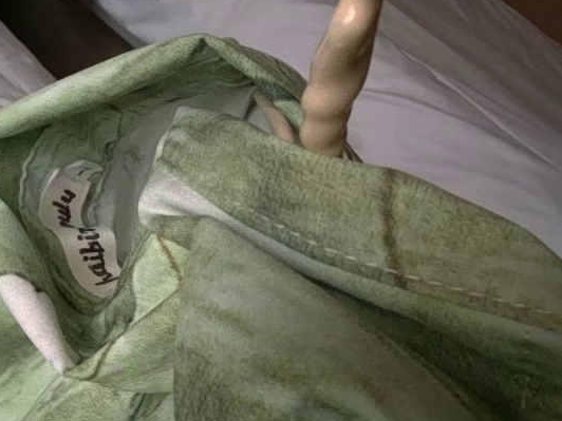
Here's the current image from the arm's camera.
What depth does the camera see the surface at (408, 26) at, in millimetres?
Depth: 1378 mm.
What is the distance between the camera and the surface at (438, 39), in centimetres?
It's 142.5 cm away.
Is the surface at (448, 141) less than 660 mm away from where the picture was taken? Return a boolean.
false
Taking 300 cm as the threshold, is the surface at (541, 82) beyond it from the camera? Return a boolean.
false
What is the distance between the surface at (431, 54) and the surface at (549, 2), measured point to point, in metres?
I get 1.102 m.
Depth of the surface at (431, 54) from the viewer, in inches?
Looks like 52.3 in.
